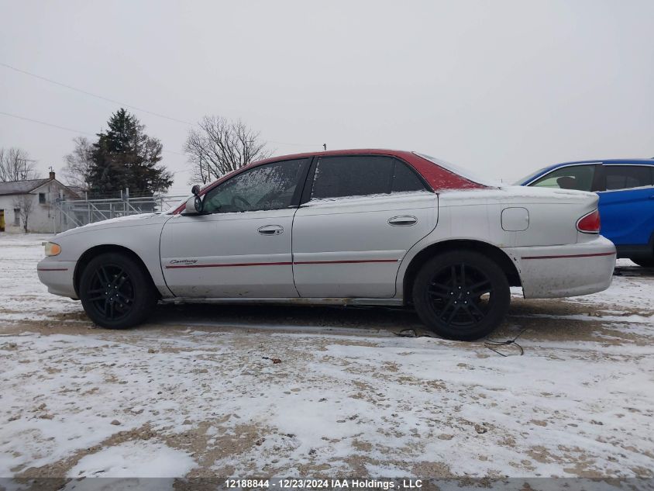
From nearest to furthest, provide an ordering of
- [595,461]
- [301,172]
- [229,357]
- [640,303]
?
[595,461] → [229,357] → [301,172] → [640,303]

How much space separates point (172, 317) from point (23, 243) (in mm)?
19028

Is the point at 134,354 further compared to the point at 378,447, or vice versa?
the point at 134,354

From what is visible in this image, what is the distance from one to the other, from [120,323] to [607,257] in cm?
418

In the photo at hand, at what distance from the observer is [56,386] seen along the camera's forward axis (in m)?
2.78

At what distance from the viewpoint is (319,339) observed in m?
3.68

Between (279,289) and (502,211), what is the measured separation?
6.38ft

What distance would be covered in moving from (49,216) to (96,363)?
47.0 meters

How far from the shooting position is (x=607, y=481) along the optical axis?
177 centimetres

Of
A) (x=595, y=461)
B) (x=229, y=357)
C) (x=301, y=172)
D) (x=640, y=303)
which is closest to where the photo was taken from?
(x=595, y=461)

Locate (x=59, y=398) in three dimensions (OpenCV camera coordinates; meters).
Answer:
(-1.57, 0.90, 2.61)

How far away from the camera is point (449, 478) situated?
1.79 metres

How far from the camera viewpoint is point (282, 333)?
12.8 ft

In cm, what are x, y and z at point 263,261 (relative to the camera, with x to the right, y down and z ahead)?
(-55, 13, 385)

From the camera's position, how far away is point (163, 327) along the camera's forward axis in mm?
4232

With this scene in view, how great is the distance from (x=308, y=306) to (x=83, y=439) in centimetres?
293

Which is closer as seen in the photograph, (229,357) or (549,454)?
(549,454)

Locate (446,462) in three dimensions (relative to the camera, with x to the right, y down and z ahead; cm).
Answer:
(51, 92, 189)

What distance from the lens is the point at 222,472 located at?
1.86 metres

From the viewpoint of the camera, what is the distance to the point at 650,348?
3.33 m

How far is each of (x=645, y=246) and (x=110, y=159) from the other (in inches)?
1854

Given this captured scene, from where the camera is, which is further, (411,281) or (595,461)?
(411,281)

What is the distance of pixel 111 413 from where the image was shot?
2.41 metres
